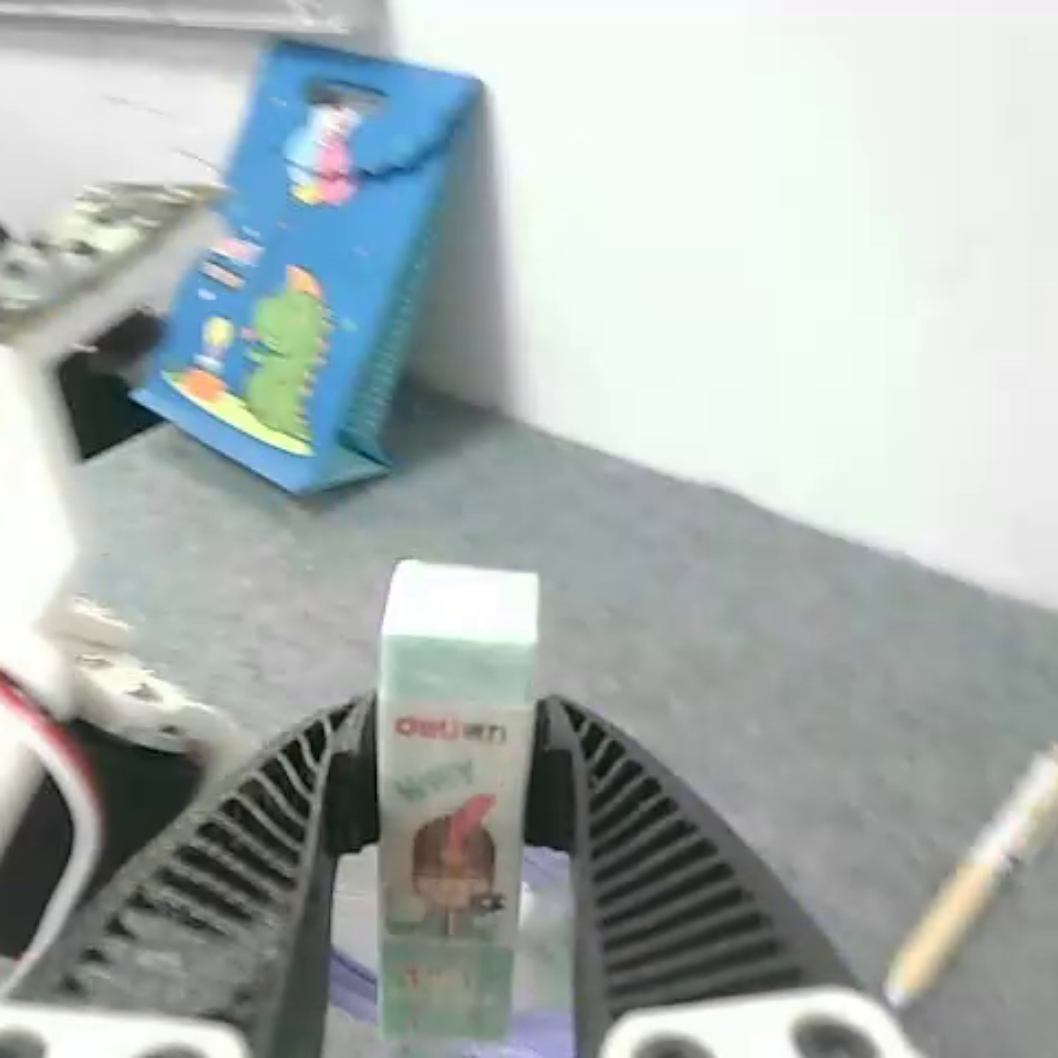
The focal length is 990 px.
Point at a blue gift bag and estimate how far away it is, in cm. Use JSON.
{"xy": [311, 265], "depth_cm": 62.3}
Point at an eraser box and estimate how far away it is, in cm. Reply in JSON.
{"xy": [457, 862], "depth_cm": 12.0}
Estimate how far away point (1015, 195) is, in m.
0.426
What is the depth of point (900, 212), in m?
0.461
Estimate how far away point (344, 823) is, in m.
0.109
